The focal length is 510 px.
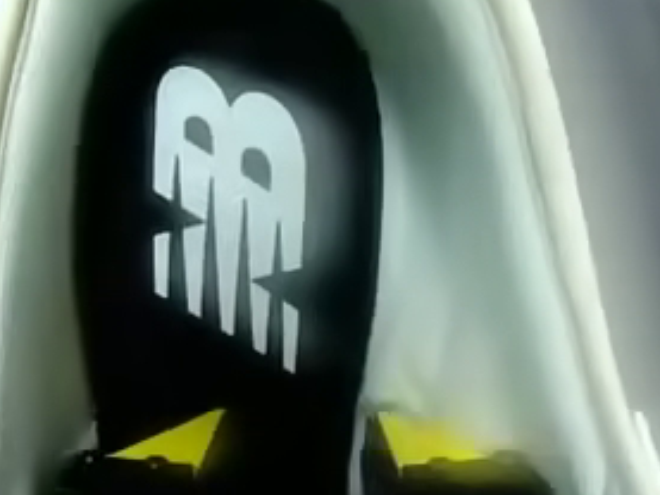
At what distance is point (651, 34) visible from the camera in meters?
0.133

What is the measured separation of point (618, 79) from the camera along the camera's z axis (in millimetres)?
133

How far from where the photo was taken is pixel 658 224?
133mm

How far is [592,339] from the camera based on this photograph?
0.062m

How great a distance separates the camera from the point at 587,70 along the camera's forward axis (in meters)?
0.133

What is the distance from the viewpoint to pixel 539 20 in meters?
0.133

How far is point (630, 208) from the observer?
0.437 ft

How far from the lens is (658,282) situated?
0.437ft

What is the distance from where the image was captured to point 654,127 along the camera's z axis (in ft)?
0.436
